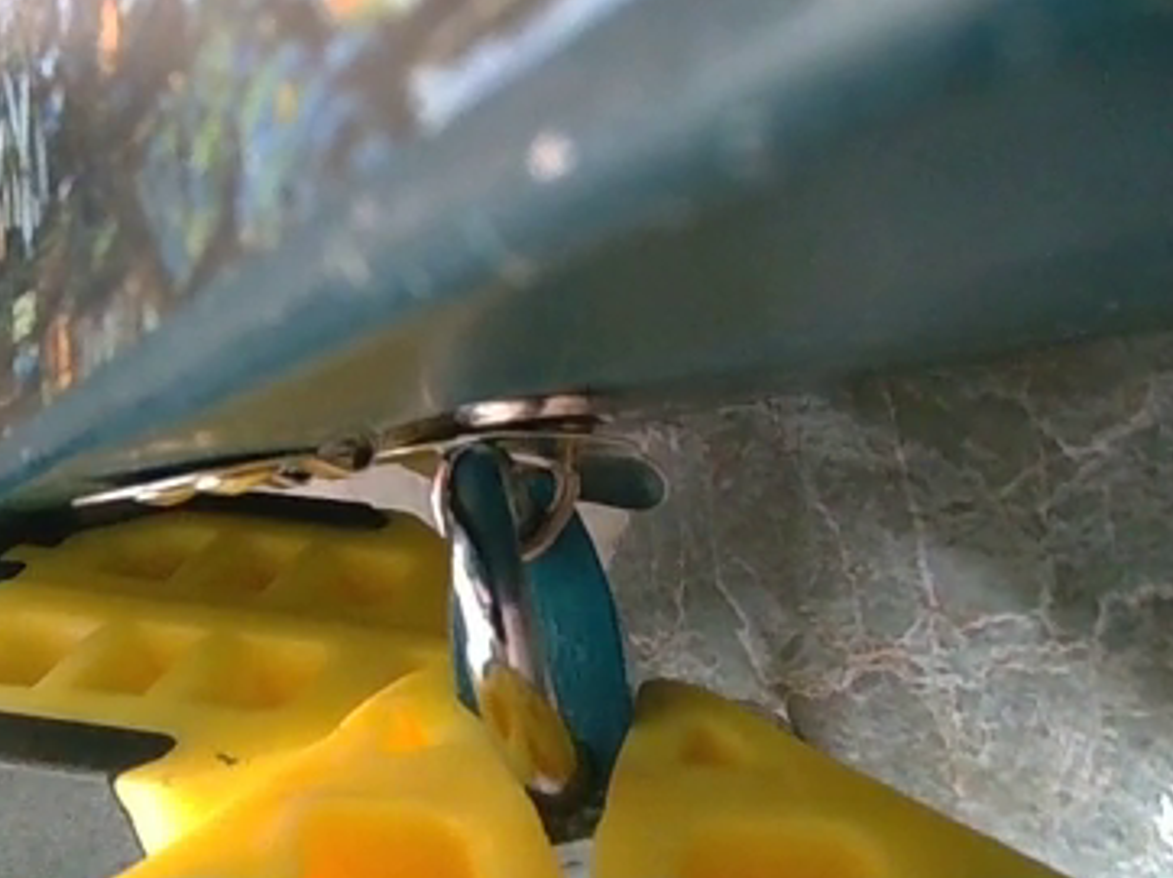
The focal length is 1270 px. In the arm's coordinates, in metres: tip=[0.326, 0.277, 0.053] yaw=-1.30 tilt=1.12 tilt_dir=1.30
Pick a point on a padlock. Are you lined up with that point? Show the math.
Padlock: at (545, 643)
Going straight down, the gripper lands at: (948, 675)
Gap right in the image ~ 0.006 m (measured parallel to the ground, though from here the point appears left of the landing spot)
Gap up in the image ~ 0.010 m
Image right, in the arm's axes = (cos(yaw), sin(yaw)) = (cos(-1.30), sin(-1.30)) = (0.267, -0.964)
Image up, in the arm's axes = (-sin(yaw), cos(yaw)) = (0.964, 0.267)
Move = gap right * image right + gap up * image up = 0.006 * (0.267, -0.964) + 0.010 * (0.964, 0.267) = (0.011, -0.003) m
New position = tip + move = (0.326, 0.277) + (0.011, -0.003) = (0.337, 0.274) m
Length of the move = sqrt(0.011**2 + (-0.003)**2) = 0.011 m
Lined up (within 0.02 m)? 0.011 < 0.02, so yes
